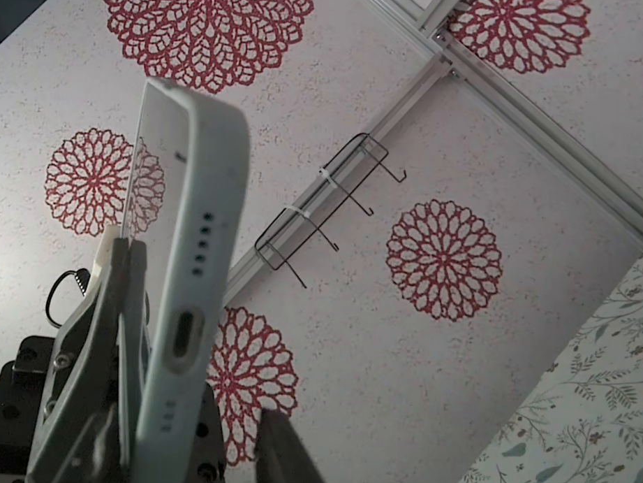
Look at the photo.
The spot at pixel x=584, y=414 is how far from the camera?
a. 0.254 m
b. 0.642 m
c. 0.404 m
b
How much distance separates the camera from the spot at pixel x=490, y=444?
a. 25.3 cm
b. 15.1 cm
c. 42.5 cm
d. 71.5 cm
d
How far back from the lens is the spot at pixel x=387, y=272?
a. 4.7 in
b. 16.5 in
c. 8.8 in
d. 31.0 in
d
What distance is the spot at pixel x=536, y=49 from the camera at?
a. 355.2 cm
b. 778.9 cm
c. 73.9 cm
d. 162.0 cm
c
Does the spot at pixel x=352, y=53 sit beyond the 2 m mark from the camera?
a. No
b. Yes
a
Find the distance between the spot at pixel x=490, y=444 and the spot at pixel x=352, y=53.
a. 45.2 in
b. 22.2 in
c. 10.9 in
b
